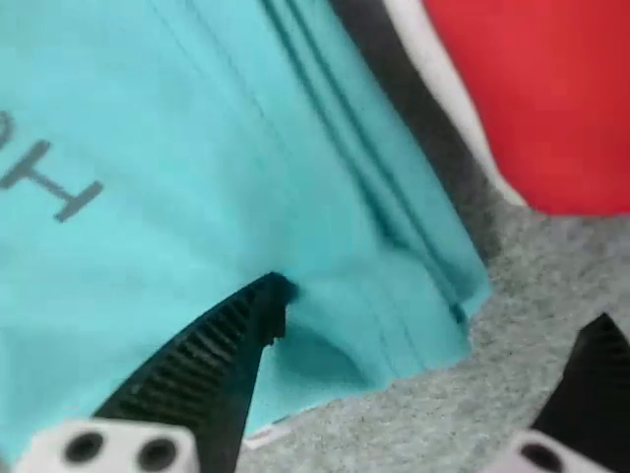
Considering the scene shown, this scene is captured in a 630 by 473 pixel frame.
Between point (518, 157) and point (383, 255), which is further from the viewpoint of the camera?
point (383, 255)

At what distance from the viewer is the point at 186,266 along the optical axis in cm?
12.7

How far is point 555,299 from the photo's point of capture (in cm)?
13.2

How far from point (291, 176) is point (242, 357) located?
4.6cm

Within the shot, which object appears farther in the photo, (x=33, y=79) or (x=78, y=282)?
(x=78, y=282)

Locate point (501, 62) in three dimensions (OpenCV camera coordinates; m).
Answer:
(0.029, -0.026, 0.068)

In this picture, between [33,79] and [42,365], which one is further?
[42,365]

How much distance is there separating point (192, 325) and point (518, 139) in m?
0.077

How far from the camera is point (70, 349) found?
137 mm

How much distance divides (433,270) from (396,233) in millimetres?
15

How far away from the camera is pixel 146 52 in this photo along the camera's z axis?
106 millimetres

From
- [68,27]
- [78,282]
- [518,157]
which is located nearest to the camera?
[518,157]

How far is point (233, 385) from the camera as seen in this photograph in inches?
3.60

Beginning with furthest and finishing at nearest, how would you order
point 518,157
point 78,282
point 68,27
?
point 78,282
point 68,27
point 518,157

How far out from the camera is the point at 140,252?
0.413 feet

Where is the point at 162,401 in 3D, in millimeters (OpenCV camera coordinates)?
(-28, 32, 85)

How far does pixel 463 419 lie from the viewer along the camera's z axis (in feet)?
0.513

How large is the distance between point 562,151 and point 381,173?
49 millimetres

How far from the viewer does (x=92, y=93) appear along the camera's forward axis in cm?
11.0

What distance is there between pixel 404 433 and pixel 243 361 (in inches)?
3.56

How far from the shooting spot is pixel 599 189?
6.8 cm

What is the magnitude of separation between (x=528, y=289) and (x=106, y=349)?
0.417 feet

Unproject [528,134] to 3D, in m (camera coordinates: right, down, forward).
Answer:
(0.035, -0.016, 0.072)
